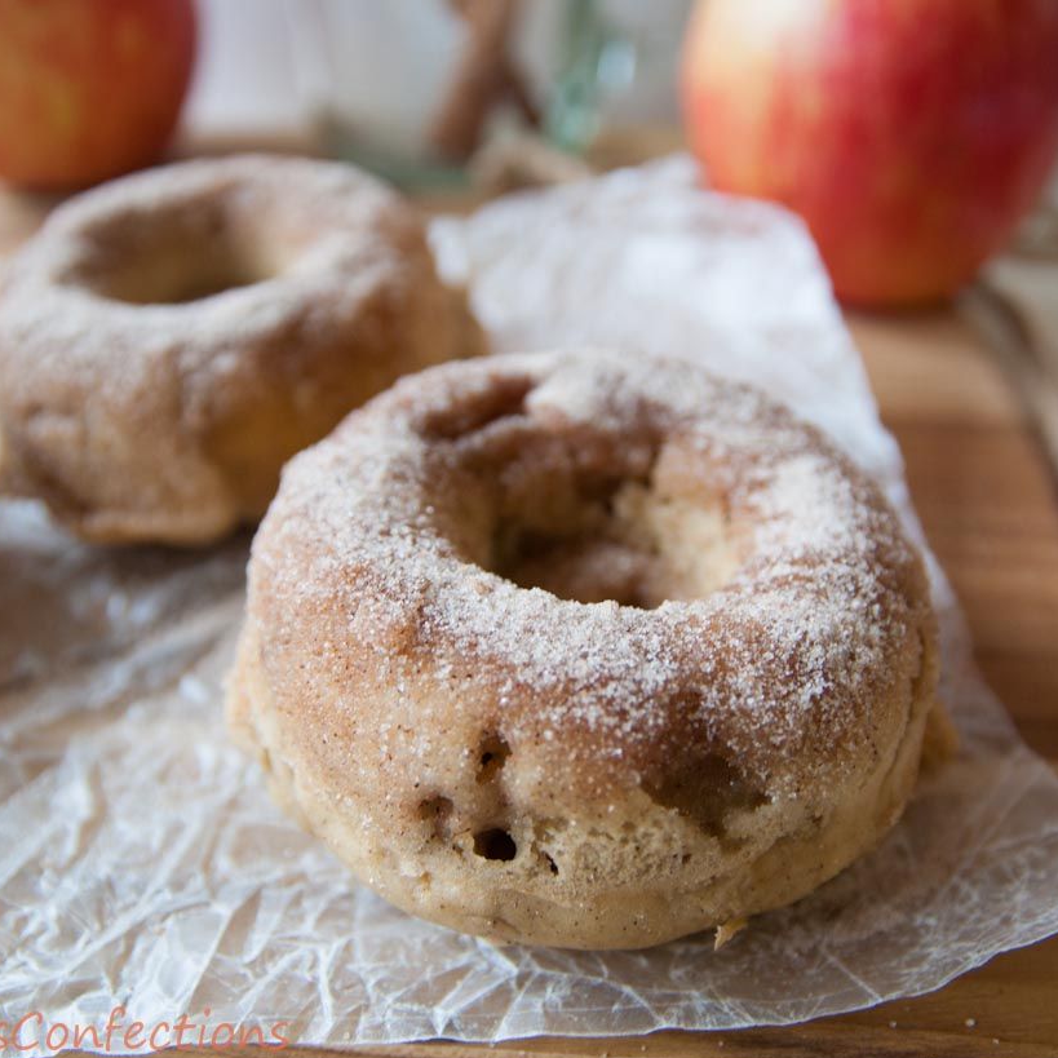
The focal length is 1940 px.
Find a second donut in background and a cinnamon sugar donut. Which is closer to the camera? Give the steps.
Second donut in background: pixel (208, 339), depth ≈ 27.8 cm
Cinnamon sugar donut: pixel (585, 647), depth ≈ 21.6 cm
Depths: 21.6 < 27.8
Answer: cinnamon sugar donut
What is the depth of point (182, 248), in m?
0.316
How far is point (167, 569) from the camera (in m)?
0.289
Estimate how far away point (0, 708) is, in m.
0.263
